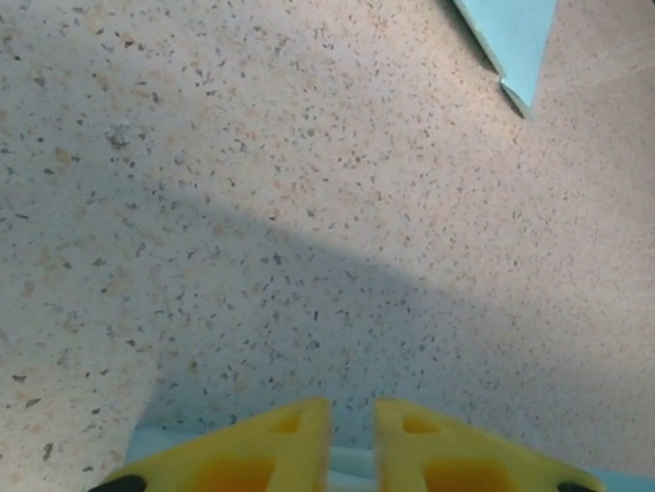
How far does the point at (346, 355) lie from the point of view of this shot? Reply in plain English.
The depth of the point at (346, 355) is 22 centimetres.

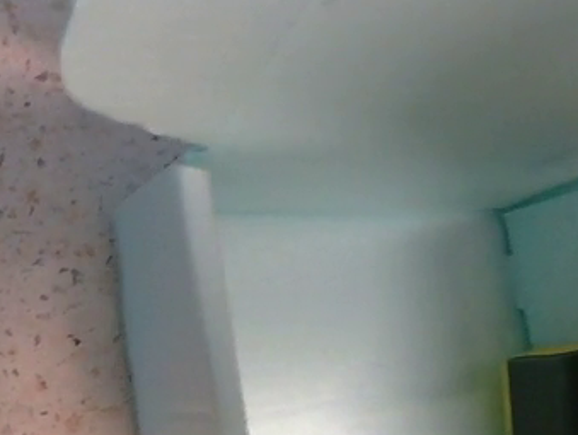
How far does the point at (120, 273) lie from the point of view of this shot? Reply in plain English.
The depth of the point at (120, 273) is 16 centimetres.

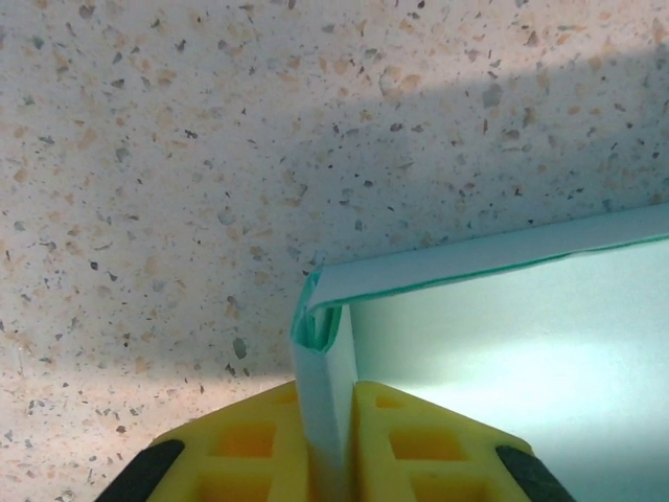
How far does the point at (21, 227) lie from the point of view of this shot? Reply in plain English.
The depth of the point at (21, 227) is 10 centimetres.

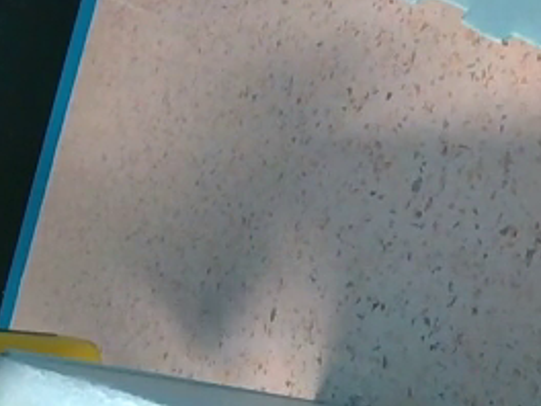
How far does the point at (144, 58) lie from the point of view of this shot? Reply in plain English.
The depth of the point at (144, 58) is 50 centimetres.

